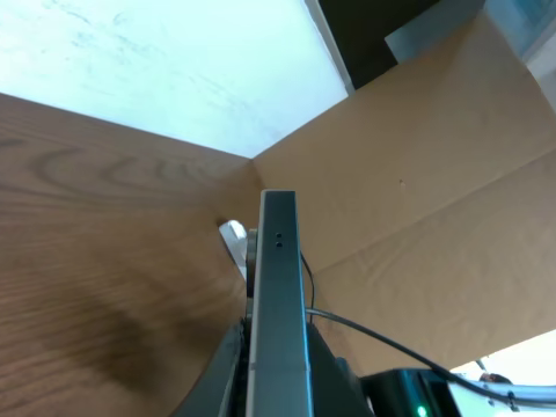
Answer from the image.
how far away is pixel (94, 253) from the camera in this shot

45.3 cm

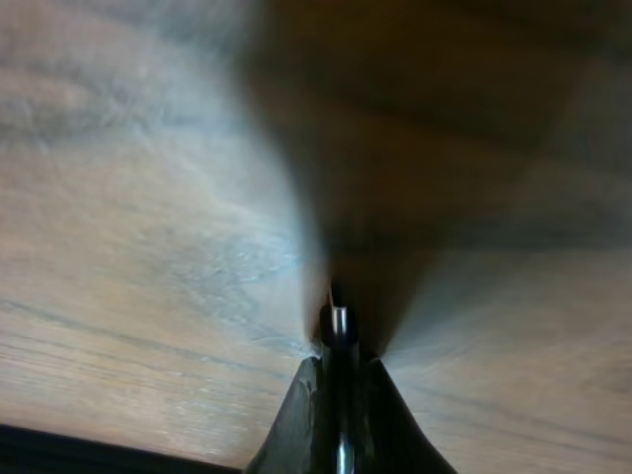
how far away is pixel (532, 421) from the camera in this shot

10.2 cm

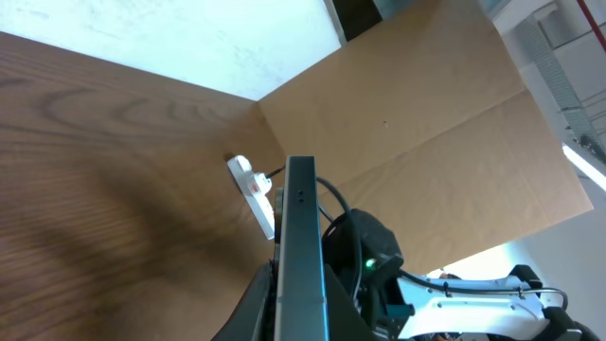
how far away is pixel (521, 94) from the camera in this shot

89.8 cm

